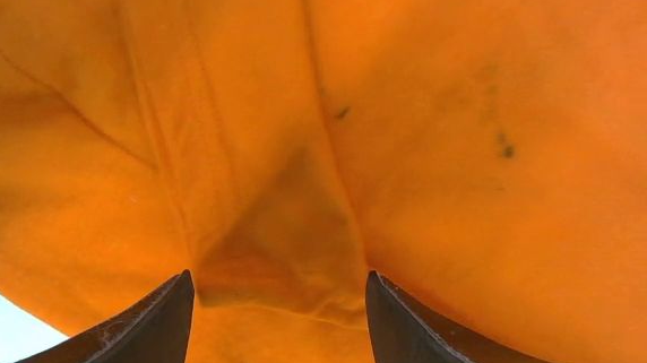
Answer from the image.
Along the line the hand is pointing, how far ahead of the fingertips does the orange cloth at column 278, row 124 lie?
Answer:
~5.1 cm
